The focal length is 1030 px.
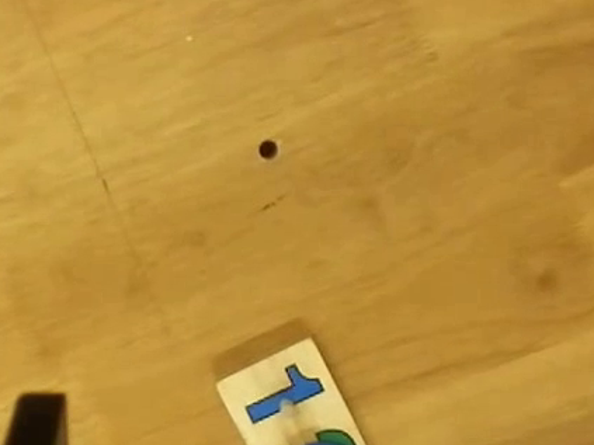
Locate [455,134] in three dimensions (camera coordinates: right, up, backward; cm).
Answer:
(7.3, 4.1, -50.3)

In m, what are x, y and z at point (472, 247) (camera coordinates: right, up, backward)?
(0.083, -0.013, -0.511)

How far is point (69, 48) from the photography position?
1.589 ft

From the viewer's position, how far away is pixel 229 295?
0.505 meters

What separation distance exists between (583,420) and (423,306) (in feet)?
0.324

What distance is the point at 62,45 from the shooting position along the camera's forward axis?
1.588 ft

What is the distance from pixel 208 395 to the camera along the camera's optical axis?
20.13 inches

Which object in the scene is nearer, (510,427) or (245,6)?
(245,6)

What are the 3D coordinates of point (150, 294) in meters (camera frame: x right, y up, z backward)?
(-0.072, -0.035, -0.503)

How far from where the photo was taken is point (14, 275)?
497 mm

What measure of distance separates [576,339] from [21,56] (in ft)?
0.983

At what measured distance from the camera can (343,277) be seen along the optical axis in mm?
508

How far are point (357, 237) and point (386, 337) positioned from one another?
0.170 ft

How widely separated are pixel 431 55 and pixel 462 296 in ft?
0.380

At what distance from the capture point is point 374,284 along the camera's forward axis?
509 mm

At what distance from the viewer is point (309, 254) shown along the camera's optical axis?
0.506m

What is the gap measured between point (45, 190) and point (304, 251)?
0.129 m

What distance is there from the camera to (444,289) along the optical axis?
20.17 inches

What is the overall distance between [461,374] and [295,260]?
100 mm
